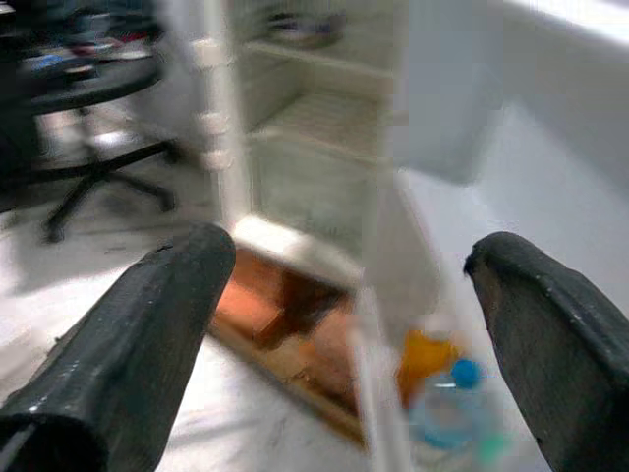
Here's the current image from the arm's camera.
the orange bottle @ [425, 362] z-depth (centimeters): 46.0
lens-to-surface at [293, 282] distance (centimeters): 96.7
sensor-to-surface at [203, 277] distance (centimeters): 8.5
